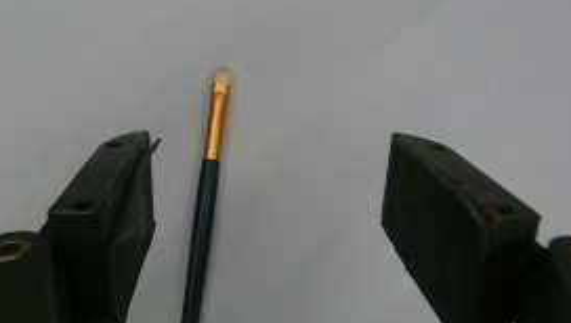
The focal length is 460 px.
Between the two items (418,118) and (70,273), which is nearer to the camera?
(70,273)

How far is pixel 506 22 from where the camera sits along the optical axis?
223mm

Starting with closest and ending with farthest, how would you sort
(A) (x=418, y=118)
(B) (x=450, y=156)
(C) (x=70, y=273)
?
(C) (x=70, y=273) < (B) (x=450, y=156) < (A) (x=418, y=118)

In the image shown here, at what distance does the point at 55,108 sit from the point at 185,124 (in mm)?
59

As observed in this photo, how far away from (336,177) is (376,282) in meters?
0.044

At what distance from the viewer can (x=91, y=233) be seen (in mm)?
67

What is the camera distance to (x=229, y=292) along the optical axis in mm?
177

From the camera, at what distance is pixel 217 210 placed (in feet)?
0.609

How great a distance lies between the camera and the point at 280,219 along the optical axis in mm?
187

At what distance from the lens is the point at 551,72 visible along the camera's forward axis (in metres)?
0.218

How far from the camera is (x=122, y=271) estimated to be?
76 mm

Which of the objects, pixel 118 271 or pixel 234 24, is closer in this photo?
pixel 118 271

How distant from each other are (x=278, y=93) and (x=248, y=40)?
0.030m

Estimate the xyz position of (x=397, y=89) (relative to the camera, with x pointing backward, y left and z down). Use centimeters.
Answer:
(-20.9, -4.9, -3.2)

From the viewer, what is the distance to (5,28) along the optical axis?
199 mm

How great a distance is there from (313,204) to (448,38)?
3.98 inches

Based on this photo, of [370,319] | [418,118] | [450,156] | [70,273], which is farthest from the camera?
[418,118]

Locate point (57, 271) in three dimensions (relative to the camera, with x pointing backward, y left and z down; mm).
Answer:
(-68, 36, 17)

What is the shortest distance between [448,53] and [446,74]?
1.1cm

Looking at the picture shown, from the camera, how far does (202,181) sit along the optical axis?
184mm

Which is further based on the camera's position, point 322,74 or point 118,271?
point 322,74

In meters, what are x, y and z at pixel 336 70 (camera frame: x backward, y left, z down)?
(-0.209, -0.022, -0.041)

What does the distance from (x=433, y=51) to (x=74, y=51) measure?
6.50 inches
